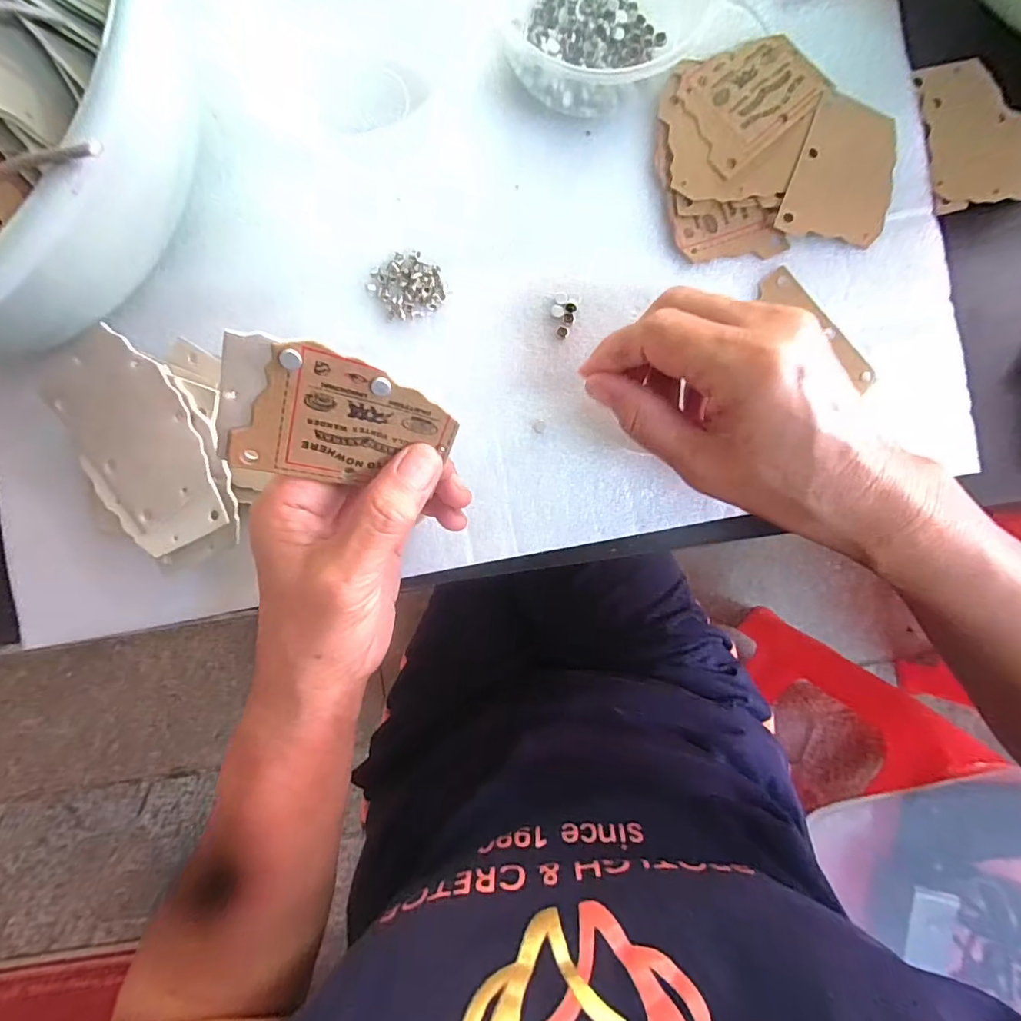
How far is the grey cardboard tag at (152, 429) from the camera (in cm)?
23.4
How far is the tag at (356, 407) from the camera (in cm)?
18.8
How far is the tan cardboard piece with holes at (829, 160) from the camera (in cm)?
25.8
